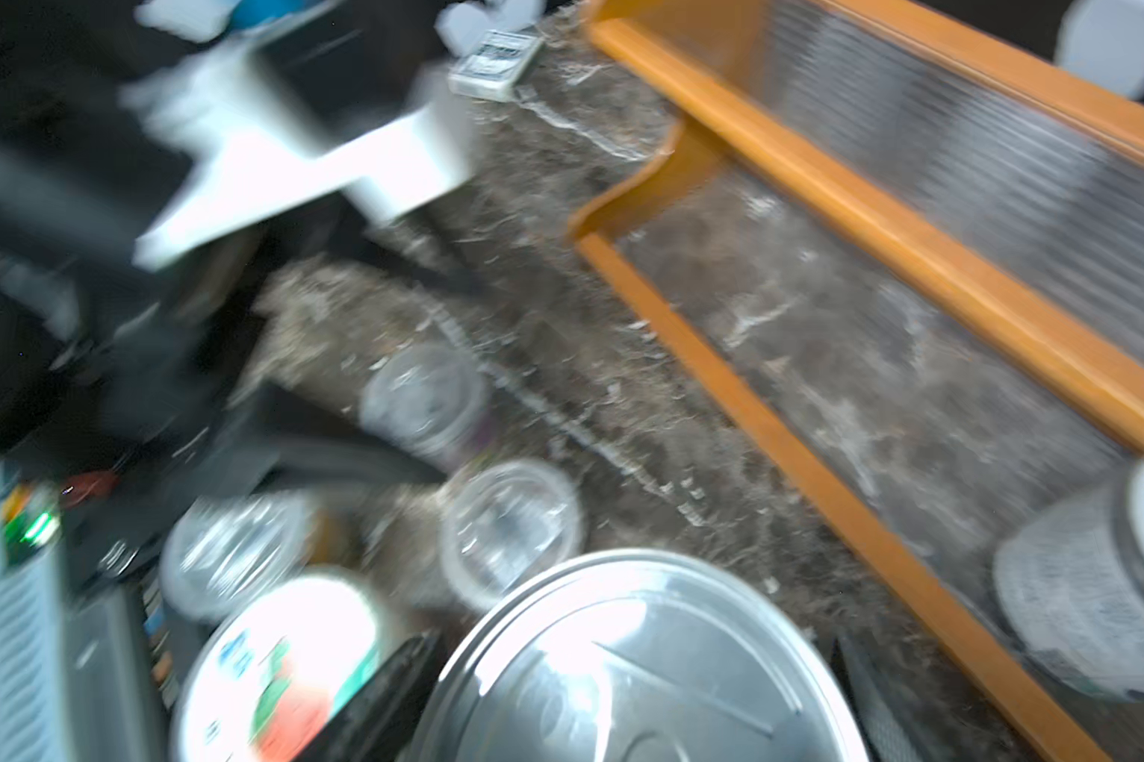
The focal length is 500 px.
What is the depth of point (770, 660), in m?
0.08
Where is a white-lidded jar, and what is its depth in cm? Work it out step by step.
Position in the image: (427, 396)
Endpoints: (377, 372), (493, 432)
Apparent size = √((493 − 377)² + (432 − 372)²) = 131 px
True size ≈ 7.7 cm
Depth = focal length × true size / apparent size = 500 × 7.7 / 131 = 29.4 cm
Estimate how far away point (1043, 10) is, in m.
0.43
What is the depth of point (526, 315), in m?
0.40
